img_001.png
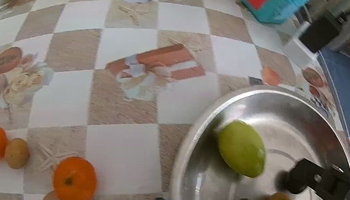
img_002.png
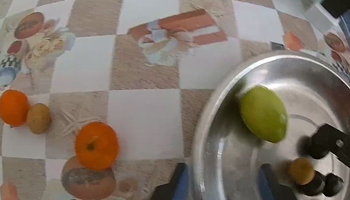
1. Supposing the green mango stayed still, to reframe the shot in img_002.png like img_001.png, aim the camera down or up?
up
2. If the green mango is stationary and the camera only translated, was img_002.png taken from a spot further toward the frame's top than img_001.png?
no
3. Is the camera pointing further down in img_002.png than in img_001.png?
yes
